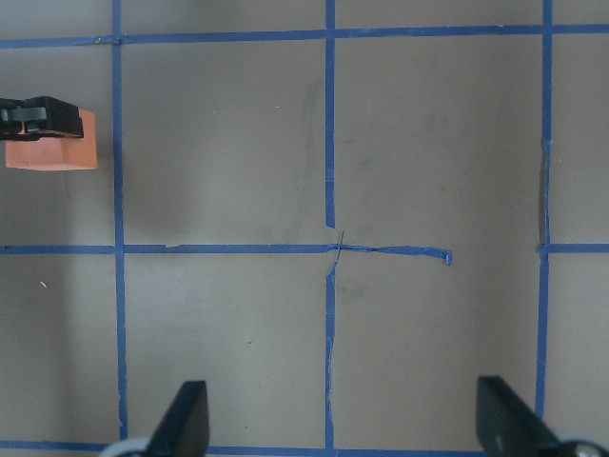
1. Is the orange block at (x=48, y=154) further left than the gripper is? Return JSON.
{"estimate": true}
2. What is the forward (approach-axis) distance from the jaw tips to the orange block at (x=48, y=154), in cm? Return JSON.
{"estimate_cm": 29.3}
